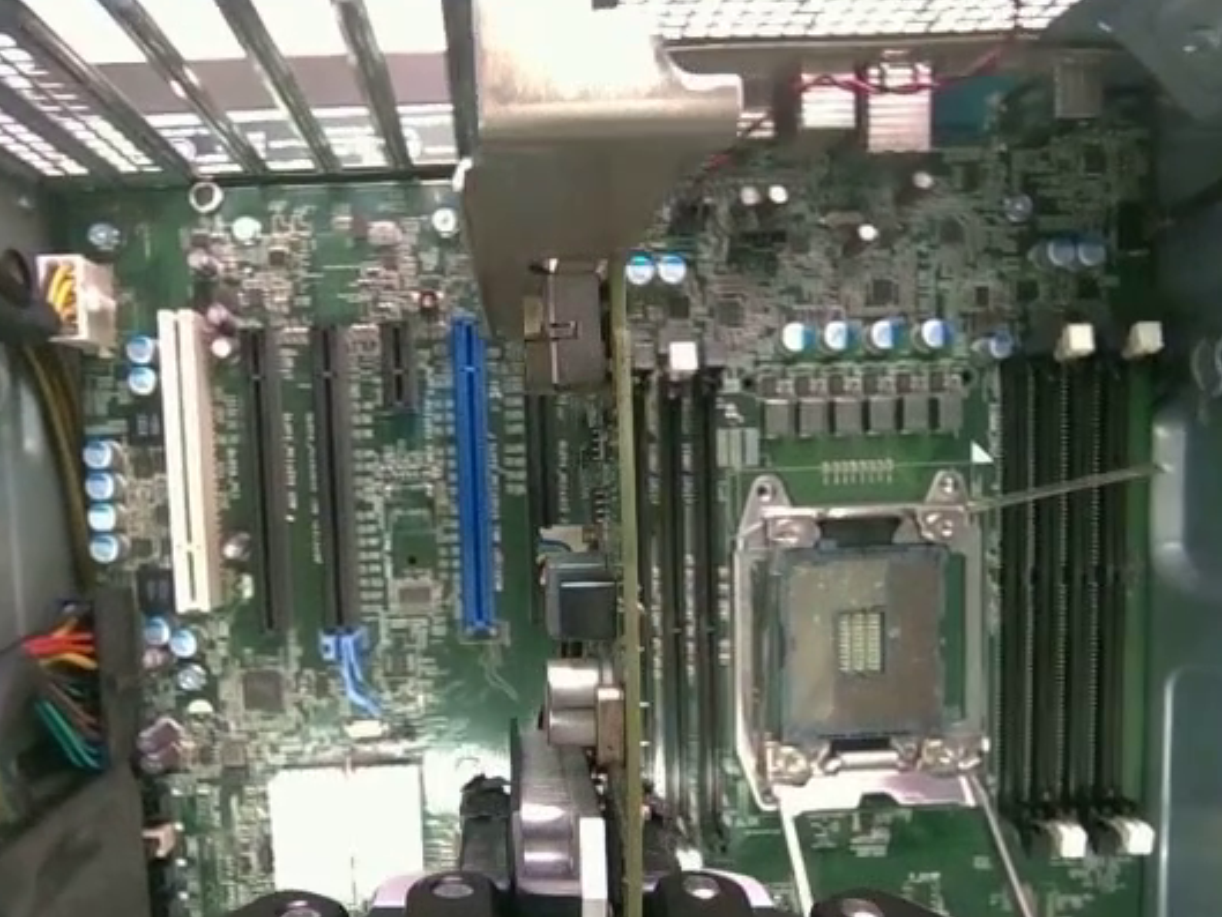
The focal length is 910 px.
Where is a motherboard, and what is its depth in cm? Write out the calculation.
Position in the image: (888, 352)
Opposite edges: (140, 599), (1143, 541)
Size in pixels = sqrt((1143 - 140)^2 + (599 - 541)^2) = 1005 px
Actual size ≈ 30.4 cm
Distance = focal length * actual size / size in pixels = 910 * 30.4 / 1005 = 27.5 cm
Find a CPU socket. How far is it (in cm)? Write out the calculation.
Position in the image: (862, 599)
Opposite edges: (857, 508), (861, 794)
Size in pixels = sqrt((861 - 857)^2 + (794 - 508)^2) = 286 px
Actual size ≈ 8.6 cm
Distance = focal length * actual size / size in pixels = 910 * 8.6 / 286 = 27.4 cm
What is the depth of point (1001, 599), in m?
0.277
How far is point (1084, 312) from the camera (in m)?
0.270
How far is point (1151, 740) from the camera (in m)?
0.278
